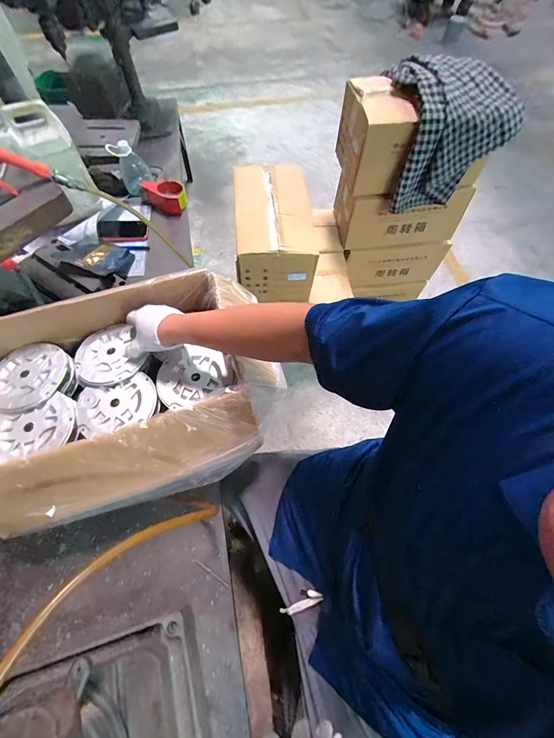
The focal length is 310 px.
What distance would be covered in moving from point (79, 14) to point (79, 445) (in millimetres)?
1728

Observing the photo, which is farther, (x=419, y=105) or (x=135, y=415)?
(x=419, y=105)

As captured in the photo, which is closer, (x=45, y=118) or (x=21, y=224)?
(x=21, y=224)

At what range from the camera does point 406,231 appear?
115.3cm

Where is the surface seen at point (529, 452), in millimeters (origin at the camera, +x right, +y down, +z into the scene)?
(146, 48, 179)

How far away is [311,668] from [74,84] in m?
2.23

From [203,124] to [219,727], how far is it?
2.79 metres

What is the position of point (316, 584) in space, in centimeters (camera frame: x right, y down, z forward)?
(6.5, 35.5, 51.2)

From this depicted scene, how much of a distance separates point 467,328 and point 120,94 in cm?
195.9

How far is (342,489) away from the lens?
19.57 inches

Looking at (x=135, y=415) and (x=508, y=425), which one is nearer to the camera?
(x=508, y=425)

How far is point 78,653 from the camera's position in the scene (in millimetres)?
478

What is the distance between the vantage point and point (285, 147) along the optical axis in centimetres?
221.1

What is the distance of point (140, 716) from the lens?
425 mm

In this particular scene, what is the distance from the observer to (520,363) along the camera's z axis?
187mm

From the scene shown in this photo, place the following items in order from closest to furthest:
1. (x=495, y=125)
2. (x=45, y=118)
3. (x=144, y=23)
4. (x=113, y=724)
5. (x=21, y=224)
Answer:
(x=113, y=724)
(x=21, y=224)
(x=45, y=118)
(x=495, y=125)
(x=144, y=23)

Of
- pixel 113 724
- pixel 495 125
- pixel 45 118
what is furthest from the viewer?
pixel 495 125

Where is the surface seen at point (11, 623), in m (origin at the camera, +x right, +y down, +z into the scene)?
(-0.443, 0.424, 0.519)

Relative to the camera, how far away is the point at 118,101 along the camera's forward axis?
1465 millimetres

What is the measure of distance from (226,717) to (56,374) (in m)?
0.62

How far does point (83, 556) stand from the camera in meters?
0.57

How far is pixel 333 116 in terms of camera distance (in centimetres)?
207.9

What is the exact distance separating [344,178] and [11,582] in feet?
4.50
